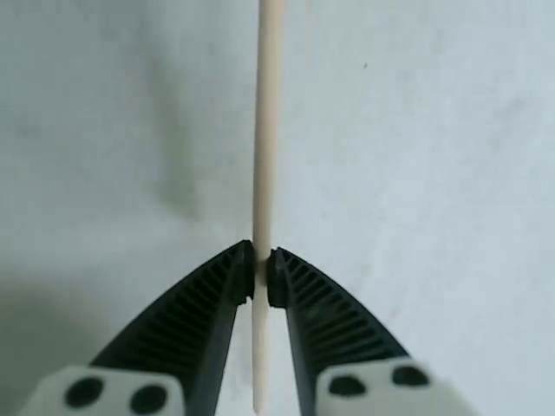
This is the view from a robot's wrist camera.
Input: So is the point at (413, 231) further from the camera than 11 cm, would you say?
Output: yes
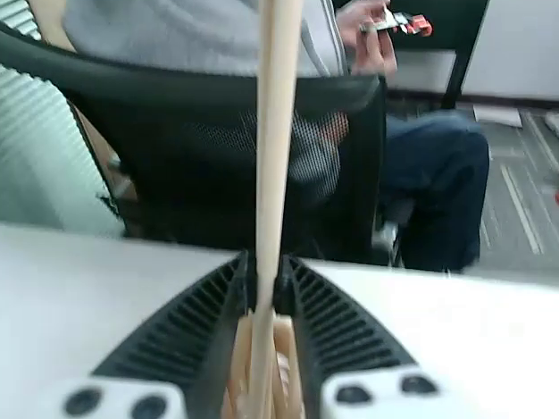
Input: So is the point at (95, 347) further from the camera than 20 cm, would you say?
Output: yes
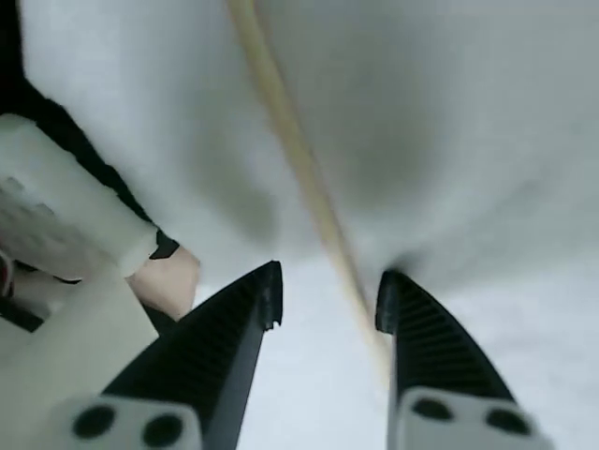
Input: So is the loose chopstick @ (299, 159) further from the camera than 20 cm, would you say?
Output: no
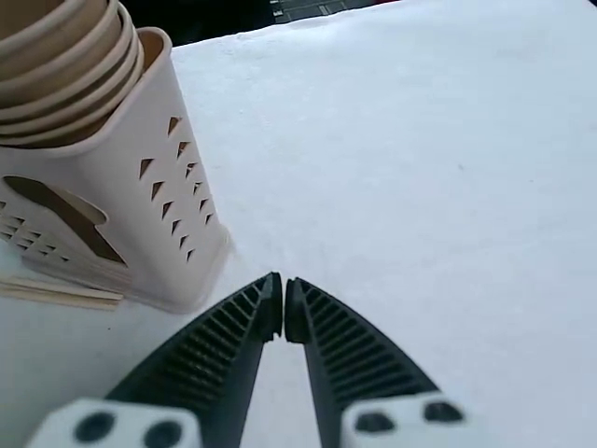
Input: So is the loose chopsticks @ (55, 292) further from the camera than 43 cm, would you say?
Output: no
